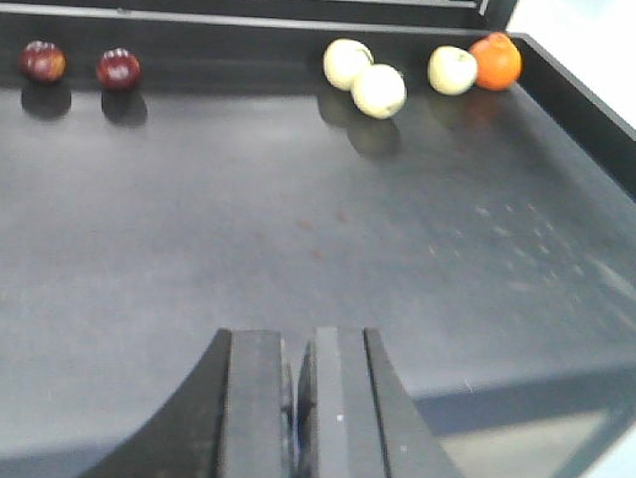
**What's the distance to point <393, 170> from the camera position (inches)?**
33.6 inches.

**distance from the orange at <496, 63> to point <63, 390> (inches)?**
33.4 inches.

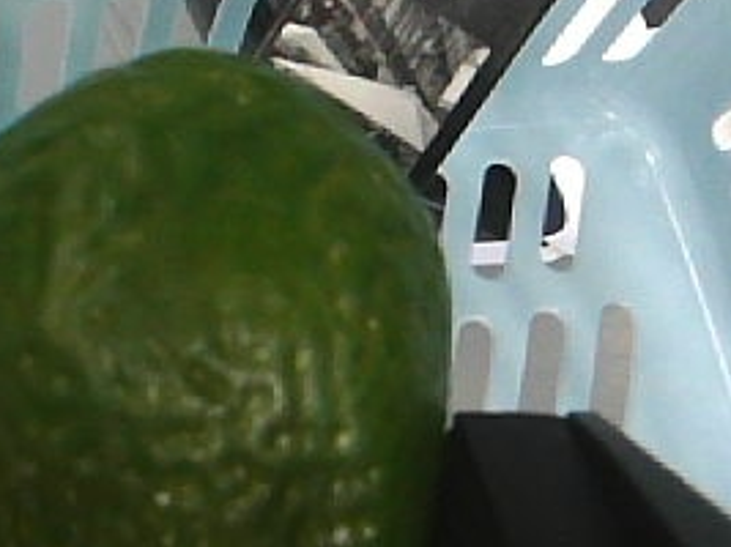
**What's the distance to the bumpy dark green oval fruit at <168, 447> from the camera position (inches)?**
4.1 inches.

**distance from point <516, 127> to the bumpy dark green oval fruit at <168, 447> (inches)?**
11.3 inches.

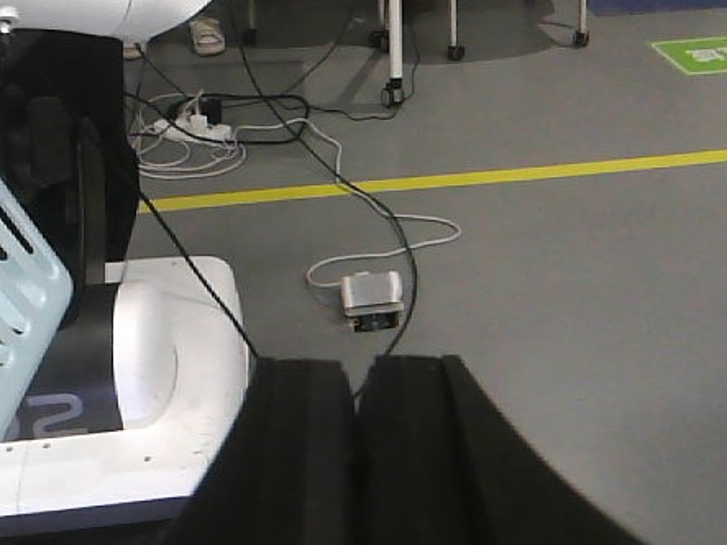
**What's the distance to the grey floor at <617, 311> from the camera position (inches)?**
62.0 inches.

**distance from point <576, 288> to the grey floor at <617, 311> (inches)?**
3.7 inches.

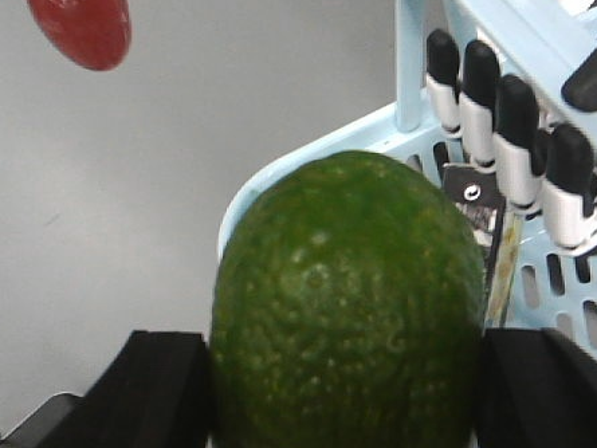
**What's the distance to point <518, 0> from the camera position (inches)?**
10.5 inches.

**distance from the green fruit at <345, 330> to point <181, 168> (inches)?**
43.0 inches.

